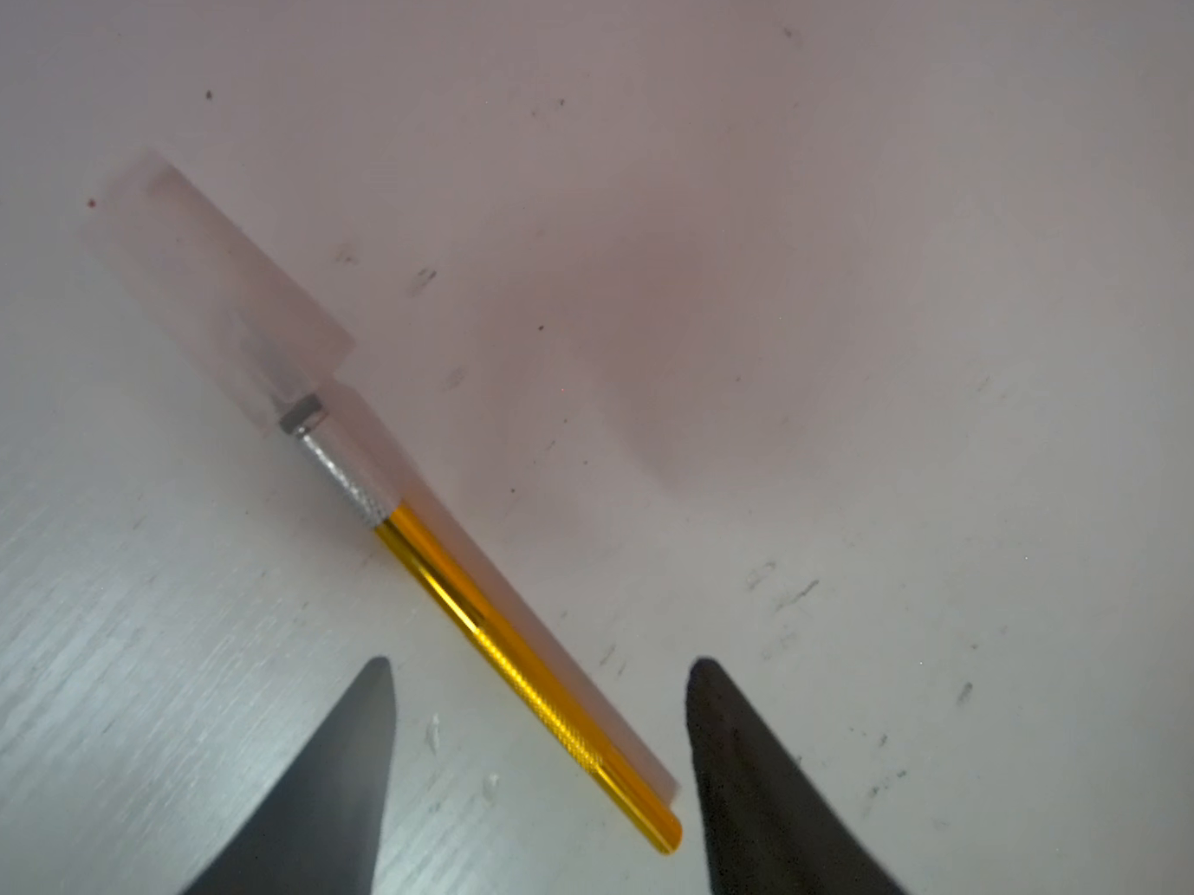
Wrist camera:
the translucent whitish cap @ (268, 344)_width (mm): 20
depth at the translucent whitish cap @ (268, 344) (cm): 10.2
